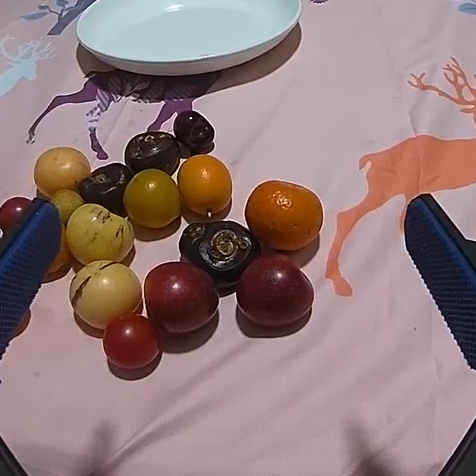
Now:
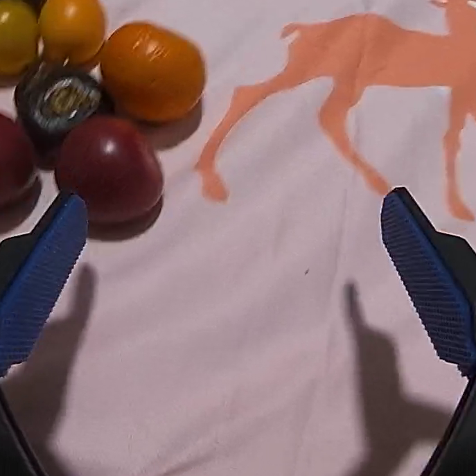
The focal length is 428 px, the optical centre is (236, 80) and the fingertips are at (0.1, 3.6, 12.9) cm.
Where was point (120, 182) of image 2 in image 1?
[292, 297]
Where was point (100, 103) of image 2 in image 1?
[251, 244]
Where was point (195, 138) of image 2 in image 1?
[318, 255]
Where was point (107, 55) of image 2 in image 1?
[250, 209]
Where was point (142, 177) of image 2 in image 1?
[304, 292]
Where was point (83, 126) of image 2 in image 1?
[251, 263]
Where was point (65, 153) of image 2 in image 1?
[245, 285]
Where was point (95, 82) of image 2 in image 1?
[243, 229]
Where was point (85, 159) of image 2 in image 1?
[265, 286]
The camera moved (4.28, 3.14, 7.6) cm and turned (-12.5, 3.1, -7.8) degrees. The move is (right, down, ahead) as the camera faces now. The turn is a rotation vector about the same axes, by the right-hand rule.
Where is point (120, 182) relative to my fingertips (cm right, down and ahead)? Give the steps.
Match in image 1: (292, 297)
Lens distortion: noticeable, but triangulation still works here
With the camera's turn undone = (292, 297) rotated by (12.5, -3.1, 7.8) degrees = (244, 193)
Parallax in x = 244 − 120 = 124 px
Pixels from centre = 244 − 236 = 8 px
Depth = (focal length × move right − pixels from centre × move ahead) / parallax = (428 × 4.28 − 8 × 7.6) / 124 = (1831.84 − 60.8) / 124 = 1771.04 / 124 = 14.3 cm
Right of the camera ≈ -4.1 cm
Down from the camera ≈ 3.6 cm
Offset = (right, down, depth) − fingertips = (-4.1, 3.6, 14.3) − (0.1, 3.6, 12.9) = (-4.2, 0.0, 1.4) cm
Would the fingertips close on that exact spot? maybe
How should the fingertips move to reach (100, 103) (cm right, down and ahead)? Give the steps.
Match in image 1: (251, 244)
Lens distortion: small
With the camera's turn undone = (251, 244) rotated by (12.5, -3.1, 7.8) degrees = (213, 143)
Parallax in x = 213 − 100 = 113 px
Pixels from centre = 213 − 236 = -23 px
Depth = (focal length × move right − pixels from centre × move ahead) / parallax = (428 × 4.28 − (-23) × 7.6) / 113 = (1831.84 − (-174.8)) / 113 = 2006.64 / 113 = 17.8 cm
Right of the camera ≈ -5.8 cm
Down from the camera ≈ 1.0 cm
Offset = (right, down, depth) − fingertips = (-5.8, 1.0, 17.8) − (0.1, 3.6, 12.9) = (-5.9, -2.6, 4.9) cm
Would the fingertips close on that exact spot? no
